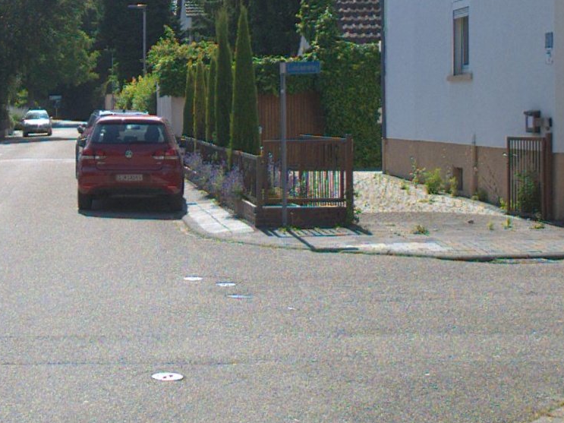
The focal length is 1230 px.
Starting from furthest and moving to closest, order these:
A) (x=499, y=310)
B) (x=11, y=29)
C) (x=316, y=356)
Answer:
(x=11, y=29), (x=499, y=310), (x=316, y=356)

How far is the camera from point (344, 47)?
1231 inches

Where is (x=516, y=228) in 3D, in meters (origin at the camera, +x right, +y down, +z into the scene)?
(3.00, 0.19, 16.41)

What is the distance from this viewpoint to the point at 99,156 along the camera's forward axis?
63.1ft

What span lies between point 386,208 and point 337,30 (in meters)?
13.4

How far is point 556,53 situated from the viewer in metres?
17.3

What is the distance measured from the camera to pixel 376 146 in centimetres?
3173

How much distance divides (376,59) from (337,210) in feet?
49.2

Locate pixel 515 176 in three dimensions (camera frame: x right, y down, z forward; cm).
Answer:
(346, -51, 1900)

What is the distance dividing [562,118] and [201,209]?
18.6 ft

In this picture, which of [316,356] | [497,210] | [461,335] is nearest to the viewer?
[316,356]

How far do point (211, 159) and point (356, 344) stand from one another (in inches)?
599

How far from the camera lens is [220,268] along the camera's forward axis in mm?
12379

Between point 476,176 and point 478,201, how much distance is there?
3.50 feet

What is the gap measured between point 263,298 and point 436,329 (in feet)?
6.20

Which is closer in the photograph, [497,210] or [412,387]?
[412,387]

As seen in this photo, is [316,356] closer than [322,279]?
Yes

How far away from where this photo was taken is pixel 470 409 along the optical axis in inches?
263

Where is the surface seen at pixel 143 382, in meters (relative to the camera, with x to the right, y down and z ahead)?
(-0.80, 0.94, 7.13)

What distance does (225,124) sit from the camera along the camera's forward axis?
21.6 metres

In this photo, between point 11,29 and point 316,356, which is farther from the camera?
point 11,29

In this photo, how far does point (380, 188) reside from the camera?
2247 centimetres

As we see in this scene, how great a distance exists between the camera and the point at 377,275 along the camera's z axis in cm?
1209
